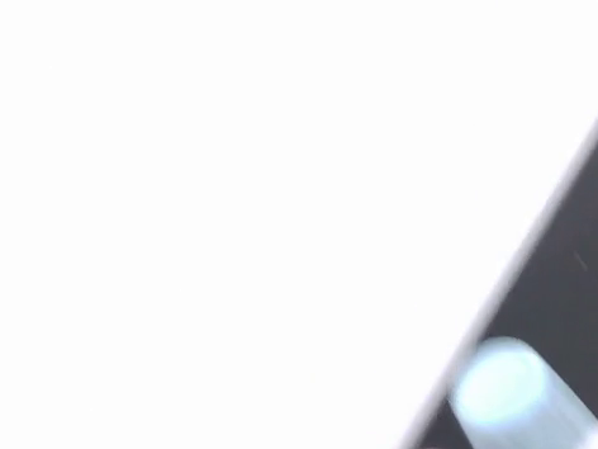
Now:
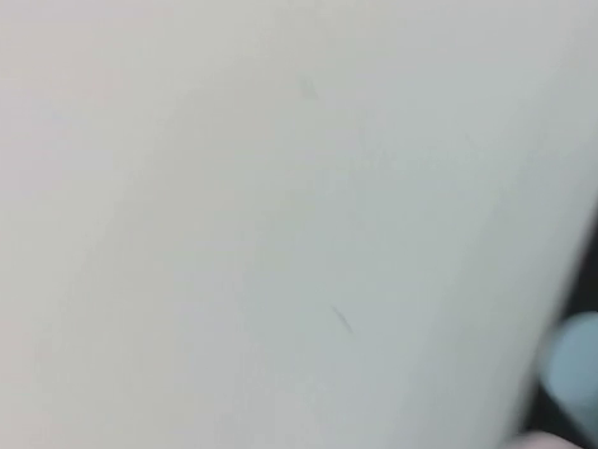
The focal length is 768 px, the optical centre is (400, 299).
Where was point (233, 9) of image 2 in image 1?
out of view
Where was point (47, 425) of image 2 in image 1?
out of view
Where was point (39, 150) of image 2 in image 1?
out of view
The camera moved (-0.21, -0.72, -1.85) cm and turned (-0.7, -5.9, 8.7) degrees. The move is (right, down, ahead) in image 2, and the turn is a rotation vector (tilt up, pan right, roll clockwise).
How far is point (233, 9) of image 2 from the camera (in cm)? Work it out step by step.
Same point in image 1: out of view, so can't triangulate
Depth by eye: about 48.1 cm
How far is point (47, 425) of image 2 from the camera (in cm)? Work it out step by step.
Same point in image 1: out of view, so can't triangulate
Depth by eye: about 45.1 cm
